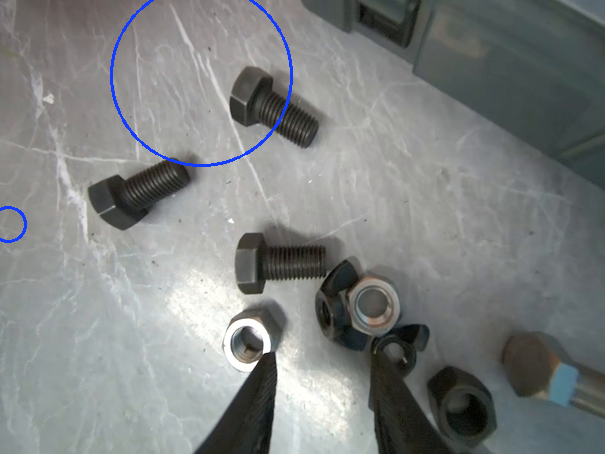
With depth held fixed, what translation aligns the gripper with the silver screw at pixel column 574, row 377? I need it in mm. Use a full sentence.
For a straight-on approach to the silver screw at pixel column 574, row 377, shift the end effector 93 millimetres to the right and 3 millimetres down.
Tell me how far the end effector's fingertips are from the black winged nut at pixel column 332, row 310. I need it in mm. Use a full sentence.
The black winged nut at pixel column 332, row 310 lies roughly 22 millimetres from the fingertips.
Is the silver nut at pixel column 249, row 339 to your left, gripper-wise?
yes
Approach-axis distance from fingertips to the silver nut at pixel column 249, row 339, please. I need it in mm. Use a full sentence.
Ignoring sideways offset, the silver nut at pixel column 249, row 339 is ahead of the fingertips along the gripper's axis by 30 millimetres.
